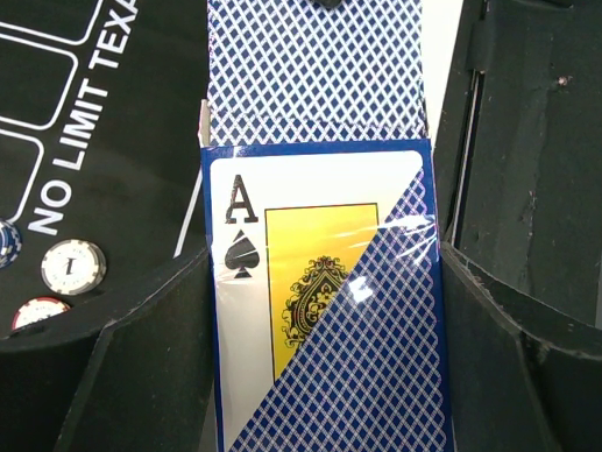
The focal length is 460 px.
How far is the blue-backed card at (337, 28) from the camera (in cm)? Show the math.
Real size ≈ 6.4 cm
Endpoints: (209, 29), (421, 28)
Apparent size = √((421 - 209)² + (29 - 28)²) = 212 px
Distance from the camera = focal length · real size / apparent size = 460 · 6.4 / 212 = 13.9 cm
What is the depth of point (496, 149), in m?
0.418
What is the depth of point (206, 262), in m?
0.121
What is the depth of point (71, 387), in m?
0.064
